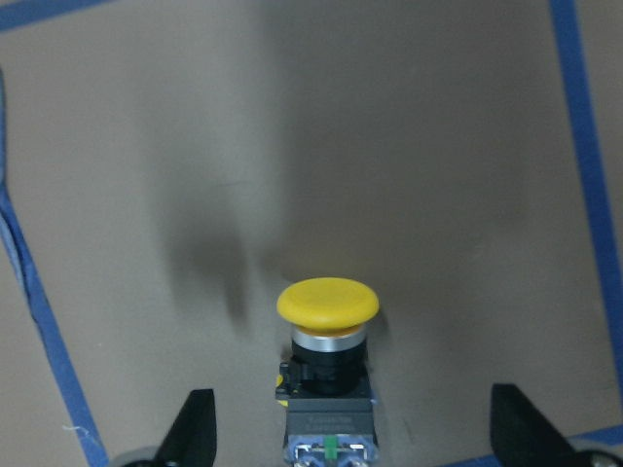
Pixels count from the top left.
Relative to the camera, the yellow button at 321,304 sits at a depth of 16.1 centimeters.
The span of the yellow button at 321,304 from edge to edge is 3.7 centimeters.
